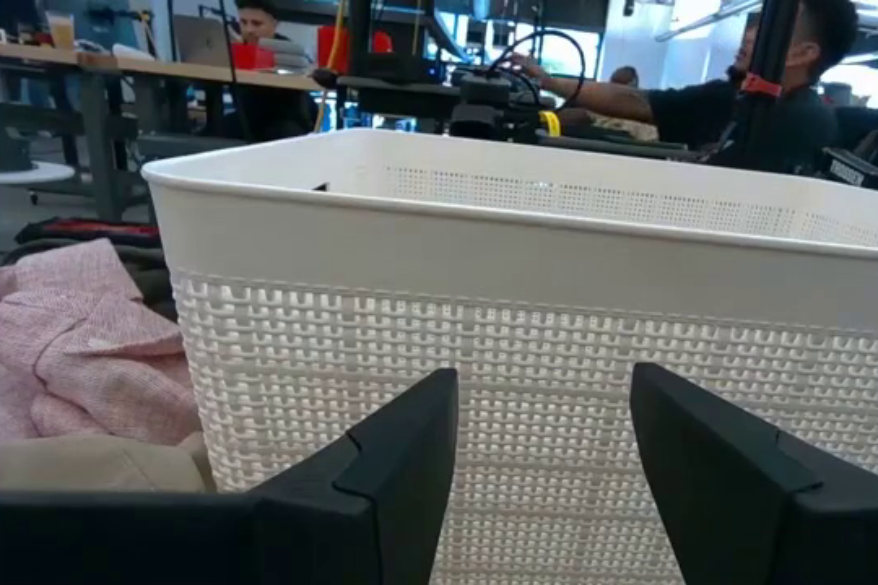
Input: Estimate the distance between the fingertips and the tan garment at pixel (x=78, y=462).
Output: approximately 155 mm
Input: How far must the jaws travel forward to reach the level of the pink garment at pixel (x=82, y=355)?
Output: approximately 102 mm
Input: Is the gripper more to the left than the pink garment at pixel (x=82, y=355) is? True or false?
Output: false
